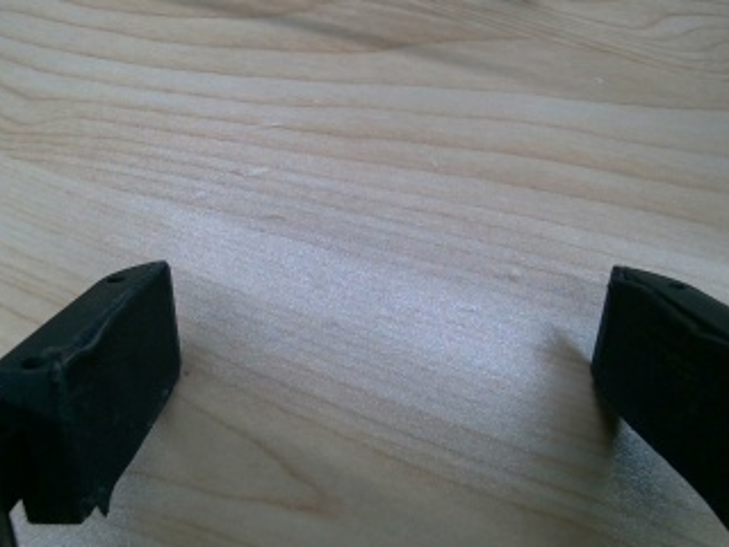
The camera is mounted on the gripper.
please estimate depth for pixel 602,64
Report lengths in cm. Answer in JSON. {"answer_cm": 14.1}
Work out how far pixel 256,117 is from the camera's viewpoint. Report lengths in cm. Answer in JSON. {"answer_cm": 12.8}
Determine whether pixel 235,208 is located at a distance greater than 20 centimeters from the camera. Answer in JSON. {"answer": false}
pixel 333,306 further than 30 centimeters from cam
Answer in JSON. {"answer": false}
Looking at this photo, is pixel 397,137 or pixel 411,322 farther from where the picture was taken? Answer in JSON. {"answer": "pixel 397,137"}
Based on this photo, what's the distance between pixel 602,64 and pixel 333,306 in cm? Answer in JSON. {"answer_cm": 10.5}
